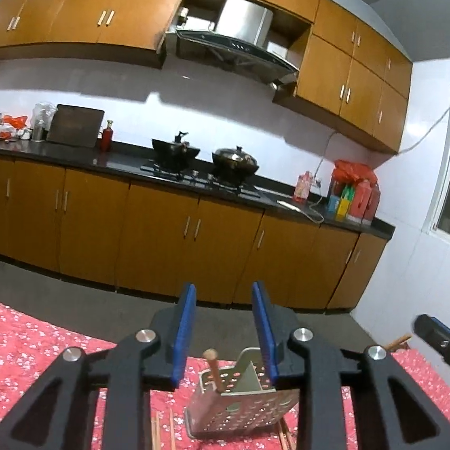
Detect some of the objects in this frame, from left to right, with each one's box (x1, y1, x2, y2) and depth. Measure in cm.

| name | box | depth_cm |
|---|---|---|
| black cutting board | [47, 104, 104, 148] | 144.4 |
| red bottle | [100, 120, 113, 152] | 150.9 |
| gas stove | [140, 161, 271, 203] | 139.4 |
| black pot with lid | [152, 132, 200, 172] | 137.6 |
| black pot with lid | [212, 146, 259, 186] | 149.6 |
| red bottle | [293, 171, 313, 203] | 191.2 |
| red plastic bag | [332, 160, 378, 186] | 188.2 |
| red bottle | [346, 180, 371, 224] | 176.4 |
| red bottle | [362, 184, 381, 225] | 182.2 |

